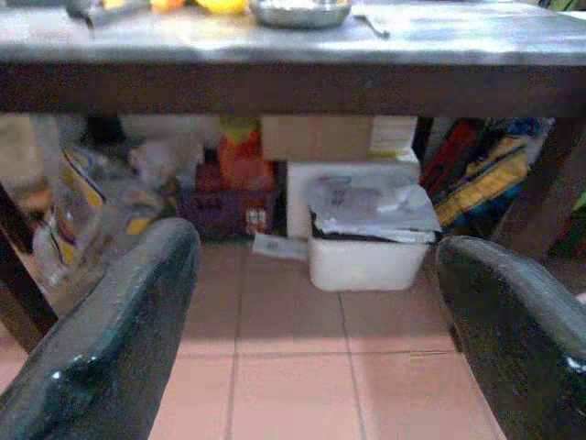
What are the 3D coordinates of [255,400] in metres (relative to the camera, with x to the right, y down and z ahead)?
(-0.088, 0.403, 0.814)

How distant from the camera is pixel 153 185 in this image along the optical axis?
1.024 meters

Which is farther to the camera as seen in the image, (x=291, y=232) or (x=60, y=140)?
(x=291, y=232)

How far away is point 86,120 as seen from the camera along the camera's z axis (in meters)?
1.035

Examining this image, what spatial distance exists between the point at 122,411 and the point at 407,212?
3.001 feet

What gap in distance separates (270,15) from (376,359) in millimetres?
761

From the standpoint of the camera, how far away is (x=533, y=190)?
641mm

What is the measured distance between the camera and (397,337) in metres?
0.930

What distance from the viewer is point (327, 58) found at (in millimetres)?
430

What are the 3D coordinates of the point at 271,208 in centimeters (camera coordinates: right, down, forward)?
(-7.4, -2.7, 112.3)

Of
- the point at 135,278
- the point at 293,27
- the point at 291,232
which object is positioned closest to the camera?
the point at 135,278

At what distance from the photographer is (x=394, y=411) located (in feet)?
2.627

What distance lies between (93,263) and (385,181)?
2.643ft

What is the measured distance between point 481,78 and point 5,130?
113.5 centimetres

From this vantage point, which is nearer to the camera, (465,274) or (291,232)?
(465,274)

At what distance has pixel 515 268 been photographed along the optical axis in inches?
2.97

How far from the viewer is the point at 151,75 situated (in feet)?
1.457

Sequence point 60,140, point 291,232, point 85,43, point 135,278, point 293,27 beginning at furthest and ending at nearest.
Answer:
point 291,232 > point 60,140 > point 293,27 > point 85,43 > point 135,278

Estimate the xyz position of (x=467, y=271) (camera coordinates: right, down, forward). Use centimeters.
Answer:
(4.1, 1.3, 8.7)

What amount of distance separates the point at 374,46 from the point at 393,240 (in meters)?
0.550

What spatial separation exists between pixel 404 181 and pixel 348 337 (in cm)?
43.4

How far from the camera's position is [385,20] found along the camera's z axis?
0.545 m
